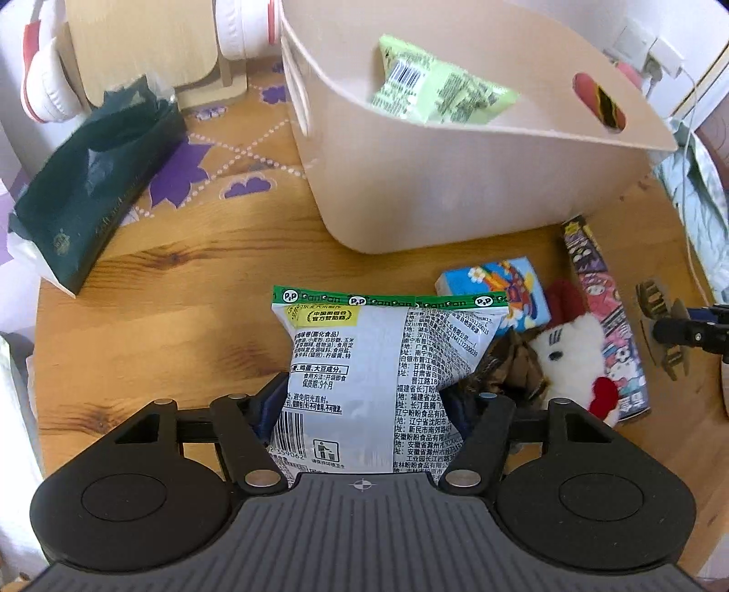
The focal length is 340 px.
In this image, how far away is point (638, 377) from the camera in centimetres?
15.4

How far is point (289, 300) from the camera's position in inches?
5.81

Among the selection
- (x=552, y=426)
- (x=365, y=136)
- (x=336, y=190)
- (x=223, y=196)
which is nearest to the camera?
(x=552, y=426)

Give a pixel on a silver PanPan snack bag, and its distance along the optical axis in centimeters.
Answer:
(382,364), 12.1 centimeters

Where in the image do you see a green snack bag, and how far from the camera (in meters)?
[433, 84], 0.185 meters

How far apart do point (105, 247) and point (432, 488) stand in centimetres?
25.2

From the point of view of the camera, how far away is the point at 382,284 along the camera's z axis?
0.662 feet

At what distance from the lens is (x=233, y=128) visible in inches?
9.28

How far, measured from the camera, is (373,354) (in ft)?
0.405

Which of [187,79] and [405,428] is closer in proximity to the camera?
[405,428]

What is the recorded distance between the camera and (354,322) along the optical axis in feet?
0.431

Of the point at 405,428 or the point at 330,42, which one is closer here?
the point at 405,428

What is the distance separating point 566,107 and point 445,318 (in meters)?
0.308

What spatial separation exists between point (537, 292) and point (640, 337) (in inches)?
5.37

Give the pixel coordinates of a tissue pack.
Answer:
(505, 285)

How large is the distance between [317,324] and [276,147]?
172 mm

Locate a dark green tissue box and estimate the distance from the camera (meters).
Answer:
(95, 192), 0.158 meters

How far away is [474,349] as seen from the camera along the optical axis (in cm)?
13.4

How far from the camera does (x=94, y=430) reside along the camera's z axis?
144 millimetres

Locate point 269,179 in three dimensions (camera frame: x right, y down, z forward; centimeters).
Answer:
(-7.0, -9.3, 22.0)

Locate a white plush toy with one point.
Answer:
[574,350]

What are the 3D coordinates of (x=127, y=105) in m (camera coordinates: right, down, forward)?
(-0.163, -0.139, 0.152)

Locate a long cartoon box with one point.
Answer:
[619,339]
